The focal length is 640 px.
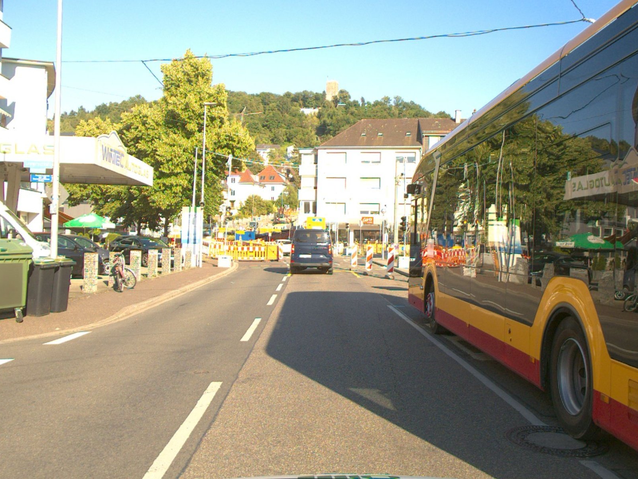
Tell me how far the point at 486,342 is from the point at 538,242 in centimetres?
201

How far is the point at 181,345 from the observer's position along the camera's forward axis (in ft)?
30.8

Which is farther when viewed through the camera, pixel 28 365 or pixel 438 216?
pixel 438 216

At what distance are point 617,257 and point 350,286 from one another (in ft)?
57.1

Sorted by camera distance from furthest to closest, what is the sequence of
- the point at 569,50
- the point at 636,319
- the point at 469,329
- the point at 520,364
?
the point at 469,329 > the point at 520,364 > the point at 569,50 > the point at 636,319

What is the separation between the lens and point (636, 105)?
438 cm

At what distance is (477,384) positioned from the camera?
692 cm

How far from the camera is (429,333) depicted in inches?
423

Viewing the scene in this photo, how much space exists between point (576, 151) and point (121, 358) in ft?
22.7

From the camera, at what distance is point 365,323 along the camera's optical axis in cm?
1221

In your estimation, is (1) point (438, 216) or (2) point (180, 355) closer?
(2) point (180, 355)

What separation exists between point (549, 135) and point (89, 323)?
956 centimetres

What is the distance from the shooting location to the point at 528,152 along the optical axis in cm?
699

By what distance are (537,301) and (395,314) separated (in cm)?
757

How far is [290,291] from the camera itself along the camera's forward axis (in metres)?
19.4

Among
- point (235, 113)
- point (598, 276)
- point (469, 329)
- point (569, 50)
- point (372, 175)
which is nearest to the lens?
point (598, 276)

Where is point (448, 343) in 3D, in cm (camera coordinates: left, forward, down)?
(-198, 985, 152)

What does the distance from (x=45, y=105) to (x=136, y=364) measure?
38277mm

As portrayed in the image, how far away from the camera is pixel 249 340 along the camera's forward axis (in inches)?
387

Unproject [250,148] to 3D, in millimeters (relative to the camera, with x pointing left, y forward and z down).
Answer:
(4761, 44697, -6003)

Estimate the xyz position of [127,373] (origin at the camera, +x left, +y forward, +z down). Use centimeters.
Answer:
(219, 735, 145)

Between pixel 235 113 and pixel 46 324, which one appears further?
pixel 235 113

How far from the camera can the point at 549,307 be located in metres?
5.78
